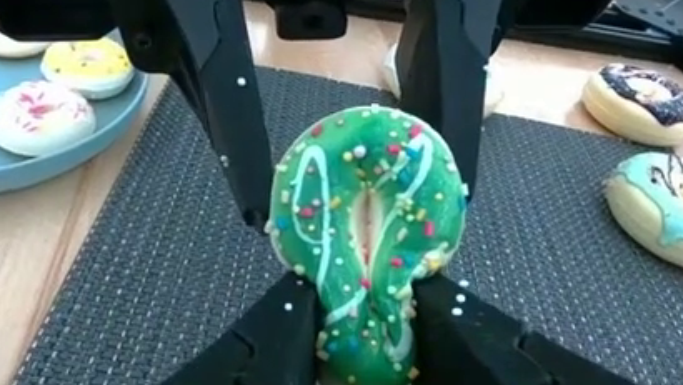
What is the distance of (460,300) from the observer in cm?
8.7

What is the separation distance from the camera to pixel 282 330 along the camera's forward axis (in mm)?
74

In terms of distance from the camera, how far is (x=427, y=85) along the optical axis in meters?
0.12

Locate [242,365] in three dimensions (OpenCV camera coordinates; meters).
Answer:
(-0.012, 0.021, 0.064)

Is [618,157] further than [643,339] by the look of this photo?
Yes

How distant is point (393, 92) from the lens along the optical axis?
0.37 m

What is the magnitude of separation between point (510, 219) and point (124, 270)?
0.20 metres

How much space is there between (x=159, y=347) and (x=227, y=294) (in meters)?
0.04

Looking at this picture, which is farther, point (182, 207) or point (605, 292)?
point (605, 292)

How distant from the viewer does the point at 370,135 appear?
0.10 meters

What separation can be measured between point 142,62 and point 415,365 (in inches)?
4.21

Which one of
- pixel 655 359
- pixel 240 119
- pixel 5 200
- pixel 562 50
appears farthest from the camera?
pixel 562 50

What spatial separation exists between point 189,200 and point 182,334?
0.242 ft

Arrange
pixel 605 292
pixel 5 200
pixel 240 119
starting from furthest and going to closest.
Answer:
pixel 605 292 > pixel 5 200 > pixel 240 119

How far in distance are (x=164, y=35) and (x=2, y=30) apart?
0.163 feet

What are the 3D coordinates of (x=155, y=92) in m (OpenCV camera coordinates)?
(-0.111, -0.059, 0.315)

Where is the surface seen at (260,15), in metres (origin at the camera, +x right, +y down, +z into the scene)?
(-0.064, -0.138, 0.419)

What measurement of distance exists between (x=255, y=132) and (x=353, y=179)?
3.3 centimetres

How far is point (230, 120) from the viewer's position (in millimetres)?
117

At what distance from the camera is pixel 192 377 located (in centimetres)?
6.1

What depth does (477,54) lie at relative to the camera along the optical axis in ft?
0.40

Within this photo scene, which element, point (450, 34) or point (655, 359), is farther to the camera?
point (655, 359)

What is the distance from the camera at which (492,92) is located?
35.7 centimetres
